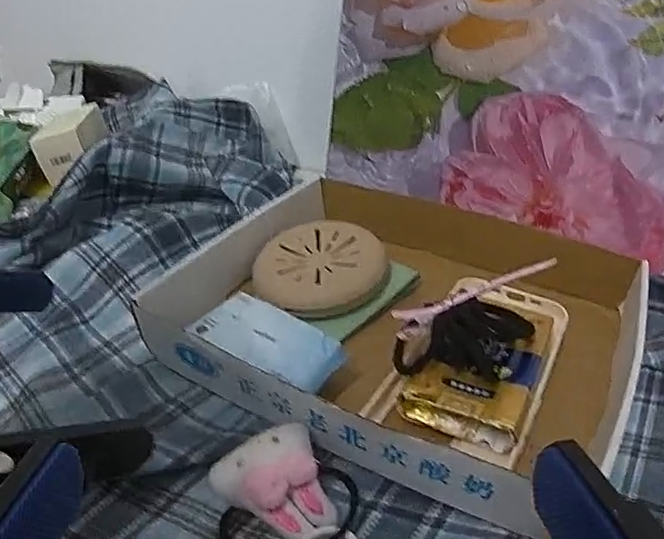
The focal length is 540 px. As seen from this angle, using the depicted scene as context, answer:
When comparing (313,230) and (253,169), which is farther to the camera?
(253,169)

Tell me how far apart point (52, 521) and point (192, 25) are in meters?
0.581

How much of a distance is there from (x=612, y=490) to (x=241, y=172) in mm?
383

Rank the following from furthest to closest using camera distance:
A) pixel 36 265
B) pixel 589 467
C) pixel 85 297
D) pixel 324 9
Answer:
1. pixel 324 9
2. pixel 36 265
3. pixel 85 297
4. pixel 589 467

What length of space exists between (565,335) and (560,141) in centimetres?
13.5

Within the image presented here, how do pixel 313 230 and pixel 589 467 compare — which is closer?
pixel 589 467

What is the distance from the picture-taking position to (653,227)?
0.312 meters

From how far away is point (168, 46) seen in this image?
590mm

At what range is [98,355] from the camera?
30.1 cm

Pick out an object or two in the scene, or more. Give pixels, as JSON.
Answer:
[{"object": "plush hair tie", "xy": [275, 473]}]

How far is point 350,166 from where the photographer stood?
444 mm

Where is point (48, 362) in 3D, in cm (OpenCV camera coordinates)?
(-16.8, 5.5, 28.6)

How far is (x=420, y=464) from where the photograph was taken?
0.652ft

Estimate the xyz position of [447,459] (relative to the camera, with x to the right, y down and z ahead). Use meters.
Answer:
(0.043, 0.070, 0.189)

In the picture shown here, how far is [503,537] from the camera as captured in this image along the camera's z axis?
19.0 centimetres

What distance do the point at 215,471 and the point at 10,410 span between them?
0.137 metres

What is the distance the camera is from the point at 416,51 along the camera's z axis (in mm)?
387

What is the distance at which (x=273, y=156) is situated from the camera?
1.624 ft
